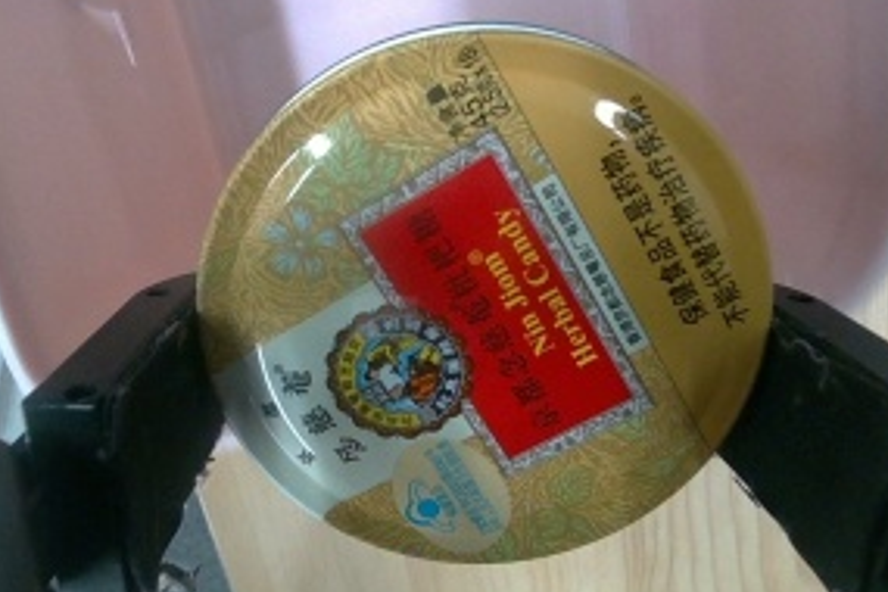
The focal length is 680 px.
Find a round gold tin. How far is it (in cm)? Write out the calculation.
Location: (484, 281)
Opposite edges: (288, 490), (678, 100)
Size in pixels = sqrt((678 - 288)**2 + (490 - 100)**2) = 552 px
Actual size ~ 6.7 cm
Depth = focal length * actual size / size in pixels = 680 * 6.7 / 552 = 8.3 cm
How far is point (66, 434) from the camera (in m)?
0.07
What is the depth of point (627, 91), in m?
0.07
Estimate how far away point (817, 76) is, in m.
0.22
